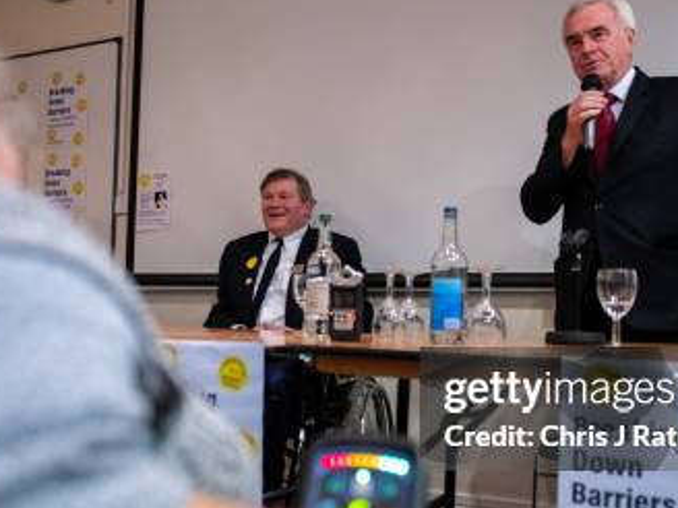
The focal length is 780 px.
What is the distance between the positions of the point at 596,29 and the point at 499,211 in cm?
93

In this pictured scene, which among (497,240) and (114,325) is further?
(497,240)

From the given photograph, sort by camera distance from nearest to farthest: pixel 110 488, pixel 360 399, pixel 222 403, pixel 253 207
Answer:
pixel 110 488 → pixel 222 403 → pixel 360 399 → pixel 253 207

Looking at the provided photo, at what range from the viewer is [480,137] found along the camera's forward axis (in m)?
2.93

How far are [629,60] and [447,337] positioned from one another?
38.7 inches

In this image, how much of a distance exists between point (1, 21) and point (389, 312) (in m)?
3.14

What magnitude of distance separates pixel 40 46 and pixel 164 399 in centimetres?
407

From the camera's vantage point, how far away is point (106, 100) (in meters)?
3.76

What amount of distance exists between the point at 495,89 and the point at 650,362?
73.0 inches

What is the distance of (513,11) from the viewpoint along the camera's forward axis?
290 cm

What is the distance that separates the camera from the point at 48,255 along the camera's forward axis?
0.31 m

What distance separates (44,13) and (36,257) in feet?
13.5

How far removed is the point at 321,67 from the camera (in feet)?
10.6

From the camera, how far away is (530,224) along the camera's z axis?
2831mm

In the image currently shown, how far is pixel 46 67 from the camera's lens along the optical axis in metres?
3.92

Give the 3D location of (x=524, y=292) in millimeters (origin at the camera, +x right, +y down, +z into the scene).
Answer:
(660, 138, 2837)

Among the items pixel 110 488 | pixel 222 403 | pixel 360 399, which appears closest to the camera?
pixel 110 488

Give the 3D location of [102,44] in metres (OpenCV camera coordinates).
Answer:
(-1.15, -1.02, 3.78)

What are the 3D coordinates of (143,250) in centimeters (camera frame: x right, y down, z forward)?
(-91, -1, 361)

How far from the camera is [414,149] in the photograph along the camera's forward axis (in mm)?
3045

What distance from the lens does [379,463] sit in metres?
0.55

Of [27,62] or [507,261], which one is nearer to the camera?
[507,261]
